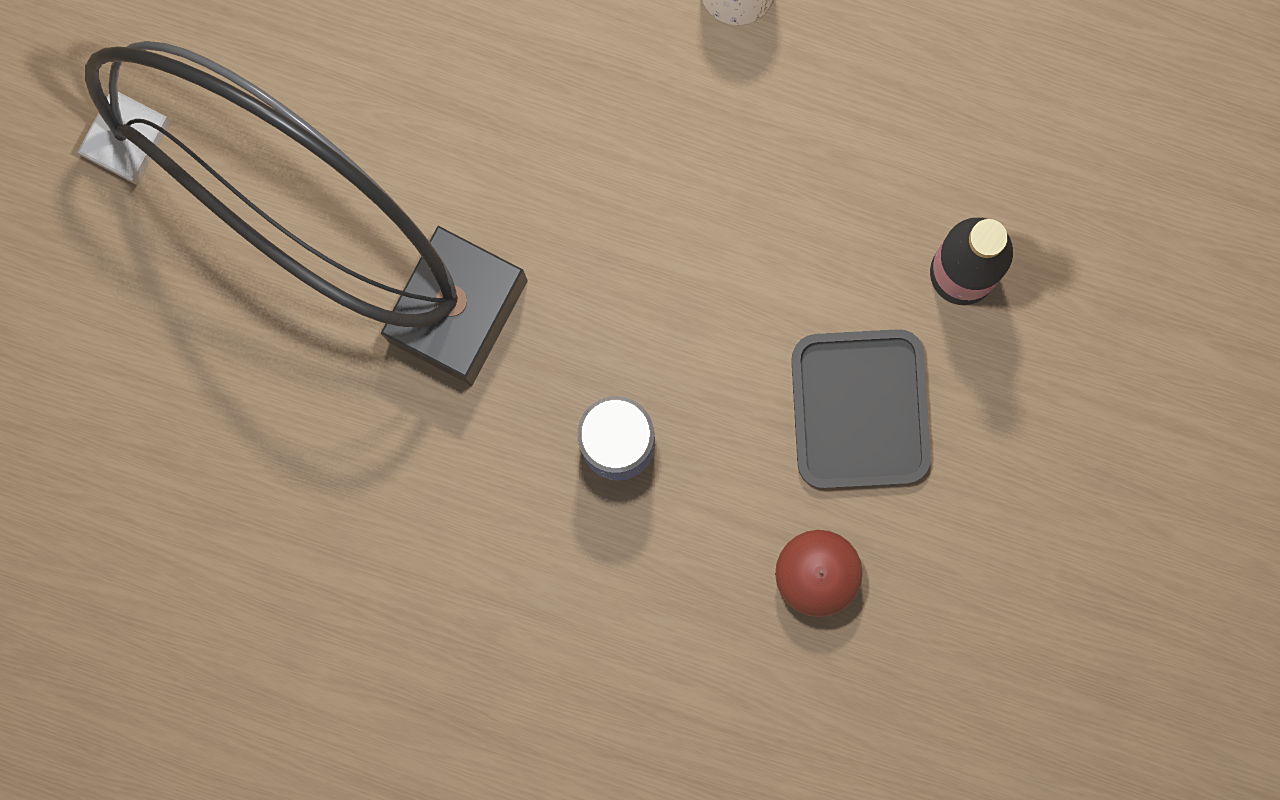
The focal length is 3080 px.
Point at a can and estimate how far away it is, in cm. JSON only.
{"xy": [616, 437], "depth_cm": 263.7}
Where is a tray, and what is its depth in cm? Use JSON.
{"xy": [860, 409], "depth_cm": 275.6}
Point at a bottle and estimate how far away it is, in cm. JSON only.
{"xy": [971, 260], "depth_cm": 258.9}
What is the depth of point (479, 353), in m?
2.688
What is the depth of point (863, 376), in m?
2.758
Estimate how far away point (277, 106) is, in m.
2.523
